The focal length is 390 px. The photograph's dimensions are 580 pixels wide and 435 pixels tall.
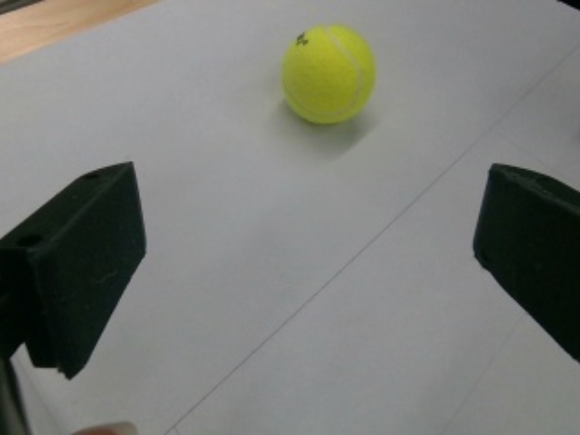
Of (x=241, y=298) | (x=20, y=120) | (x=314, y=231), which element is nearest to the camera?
(x=241, y=298)

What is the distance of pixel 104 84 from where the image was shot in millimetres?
299

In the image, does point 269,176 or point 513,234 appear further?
point 269,176

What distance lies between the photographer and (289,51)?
0.263 m

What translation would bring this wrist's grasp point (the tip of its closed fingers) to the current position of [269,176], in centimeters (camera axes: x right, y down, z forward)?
(-1.7, -2.3, 15.9)

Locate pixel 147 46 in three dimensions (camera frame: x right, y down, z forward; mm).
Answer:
(-120, -145, 329)

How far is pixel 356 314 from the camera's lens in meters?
0.221

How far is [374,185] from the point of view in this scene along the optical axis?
273 millimetres

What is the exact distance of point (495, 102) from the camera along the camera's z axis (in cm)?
33.7

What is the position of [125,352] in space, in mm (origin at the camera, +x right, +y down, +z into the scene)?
(-83, 68, 196)

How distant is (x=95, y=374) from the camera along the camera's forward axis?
0.189 m

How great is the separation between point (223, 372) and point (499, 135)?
10.77 inches

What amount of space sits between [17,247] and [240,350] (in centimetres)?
15.5

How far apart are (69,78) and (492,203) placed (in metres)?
0.318

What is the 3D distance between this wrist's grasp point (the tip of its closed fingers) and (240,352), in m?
0.124

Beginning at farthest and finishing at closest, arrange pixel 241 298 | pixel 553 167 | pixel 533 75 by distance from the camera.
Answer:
1. pixel 533 75
2. pixel 553 167
3. pixel 241 298

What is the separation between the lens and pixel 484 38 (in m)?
0.389

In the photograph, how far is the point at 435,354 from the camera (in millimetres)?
214

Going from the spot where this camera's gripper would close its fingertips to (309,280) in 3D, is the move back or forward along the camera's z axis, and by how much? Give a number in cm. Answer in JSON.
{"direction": "forward", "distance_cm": 12.2}

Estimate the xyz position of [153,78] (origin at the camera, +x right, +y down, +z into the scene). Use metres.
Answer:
(-0.108, -0.109, 0.308)

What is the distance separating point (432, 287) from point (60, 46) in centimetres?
34.0

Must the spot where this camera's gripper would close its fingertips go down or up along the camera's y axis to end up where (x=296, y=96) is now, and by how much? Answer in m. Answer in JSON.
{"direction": "up", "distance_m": 0.077}

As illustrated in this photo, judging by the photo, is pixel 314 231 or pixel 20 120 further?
pixel 20 120

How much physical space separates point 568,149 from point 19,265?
37.2cm

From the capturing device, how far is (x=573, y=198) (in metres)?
0.075

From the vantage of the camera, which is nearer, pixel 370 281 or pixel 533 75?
pixel 370 281

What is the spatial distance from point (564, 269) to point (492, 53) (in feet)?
1.232
